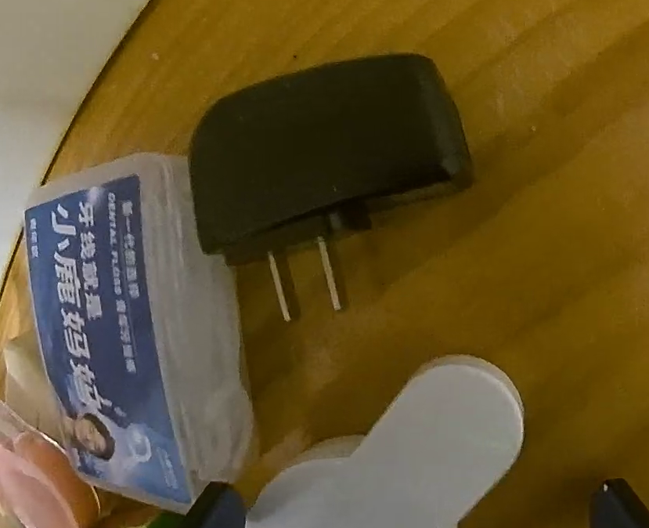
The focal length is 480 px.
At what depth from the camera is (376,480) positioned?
0.111m

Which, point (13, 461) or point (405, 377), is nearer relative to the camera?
point (405, 377)

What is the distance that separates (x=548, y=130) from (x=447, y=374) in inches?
2.45

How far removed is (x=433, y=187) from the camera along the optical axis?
3.95 inches

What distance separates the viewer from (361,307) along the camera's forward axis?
12.4 centimetres

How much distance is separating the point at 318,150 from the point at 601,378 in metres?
0.086

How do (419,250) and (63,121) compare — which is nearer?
(419,250)

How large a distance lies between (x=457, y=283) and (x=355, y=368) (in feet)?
0.117

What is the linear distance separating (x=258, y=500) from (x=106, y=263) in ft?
0.251

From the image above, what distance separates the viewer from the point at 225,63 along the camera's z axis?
0.132 meters

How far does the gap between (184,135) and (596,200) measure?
115mm

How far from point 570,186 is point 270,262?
0.078 metres

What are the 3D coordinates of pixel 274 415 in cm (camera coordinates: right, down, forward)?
(-1.6, 4.4, 13.8)

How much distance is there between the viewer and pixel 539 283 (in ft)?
0.346

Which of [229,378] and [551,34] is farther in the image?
[229,378]

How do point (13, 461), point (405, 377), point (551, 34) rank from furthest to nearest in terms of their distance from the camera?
point (13, 461) > point (405, 377) > point (551, 34)

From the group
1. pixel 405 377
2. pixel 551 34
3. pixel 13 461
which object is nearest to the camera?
pixel 551 34

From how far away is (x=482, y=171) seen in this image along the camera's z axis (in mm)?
108

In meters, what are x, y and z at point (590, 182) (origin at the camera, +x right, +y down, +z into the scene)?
(0.060, -0.021, 0.098)

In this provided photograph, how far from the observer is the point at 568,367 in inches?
4.09

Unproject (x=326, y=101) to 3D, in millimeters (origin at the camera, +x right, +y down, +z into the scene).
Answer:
(-1, -37, 105)

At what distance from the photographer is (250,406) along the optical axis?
0.140 metres

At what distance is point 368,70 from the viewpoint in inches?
4.06
